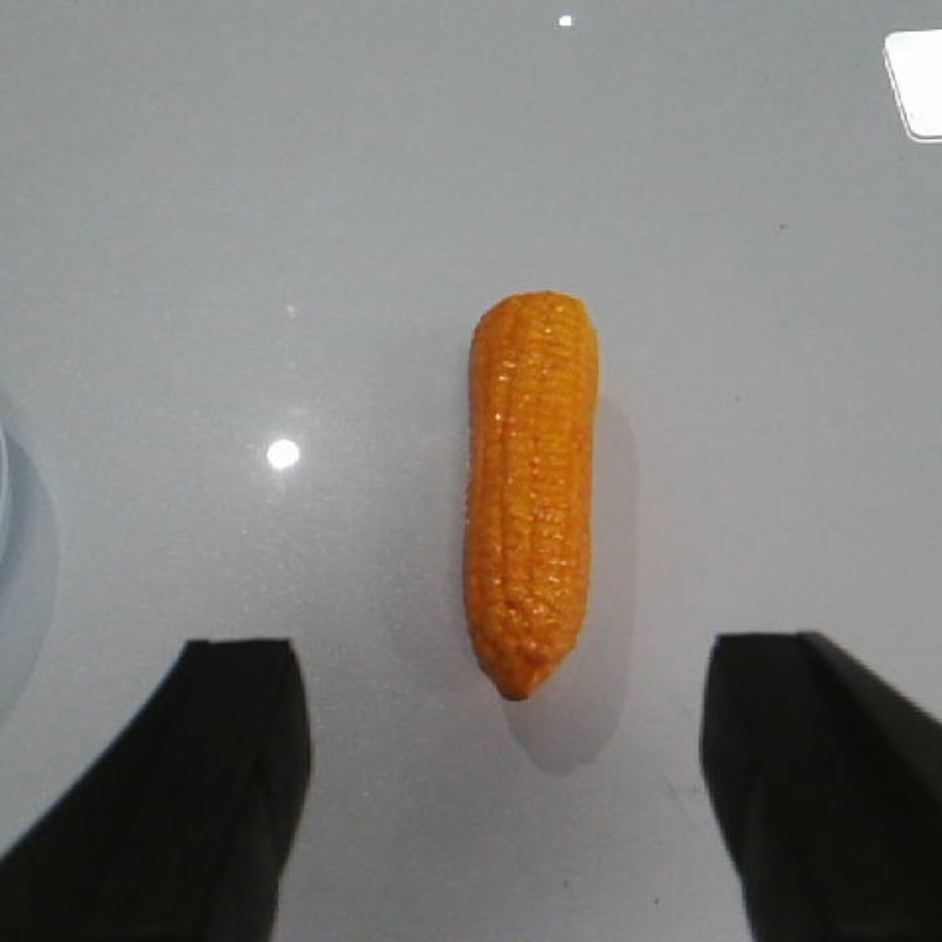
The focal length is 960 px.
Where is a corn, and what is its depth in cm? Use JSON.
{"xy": [532, 358], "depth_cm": 31.0}
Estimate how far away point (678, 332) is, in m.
0.364
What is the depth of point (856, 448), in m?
0.336
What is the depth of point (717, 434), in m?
0.342
